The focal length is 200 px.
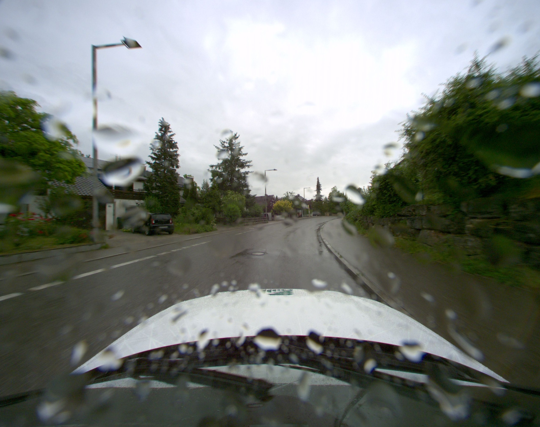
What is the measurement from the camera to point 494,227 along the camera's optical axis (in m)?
4.39

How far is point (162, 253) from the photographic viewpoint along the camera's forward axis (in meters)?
7.60

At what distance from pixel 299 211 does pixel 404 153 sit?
4486cm

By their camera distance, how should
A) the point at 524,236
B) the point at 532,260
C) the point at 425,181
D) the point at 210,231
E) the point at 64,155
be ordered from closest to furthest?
the point at 532,260 < the point at 524,236 < the point at 425,181 < the point at 64,155 < the point at 210,231

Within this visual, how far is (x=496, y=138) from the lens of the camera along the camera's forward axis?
426 cm

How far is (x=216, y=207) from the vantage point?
26.0 m

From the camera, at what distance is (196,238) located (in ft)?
39.8

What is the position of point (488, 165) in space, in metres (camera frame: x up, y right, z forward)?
(1.29, 5.94, 5.60)

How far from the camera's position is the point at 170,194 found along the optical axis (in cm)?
1994

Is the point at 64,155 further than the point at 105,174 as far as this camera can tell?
No

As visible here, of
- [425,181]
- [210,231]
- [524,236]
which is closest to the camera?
[524,236]

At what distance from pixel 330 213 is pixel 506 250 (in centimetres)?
7303

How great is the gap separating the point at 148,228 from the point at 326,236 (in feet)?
35.8

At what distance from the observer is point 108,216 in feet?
51.4

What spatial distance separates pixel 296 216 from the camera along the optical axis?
5288 centimetres

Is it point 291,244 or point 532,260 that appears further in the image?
point 291,244

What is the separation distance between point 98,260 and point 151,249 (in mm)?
2089

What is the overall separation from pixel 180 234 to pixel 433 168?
1359 centimetres

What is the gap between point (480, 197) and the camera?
494 centimetres

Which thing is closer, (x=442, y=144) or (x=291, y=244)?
(x=442, y=144)

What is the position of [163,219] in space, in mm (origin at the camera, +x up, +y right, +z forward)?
(-471, -7145, 13072)

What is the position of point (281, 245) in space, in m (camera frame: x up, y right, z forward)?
(-1.54, 0.37, 9.40)

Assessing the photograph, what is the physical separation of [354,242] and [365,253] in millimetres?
2419
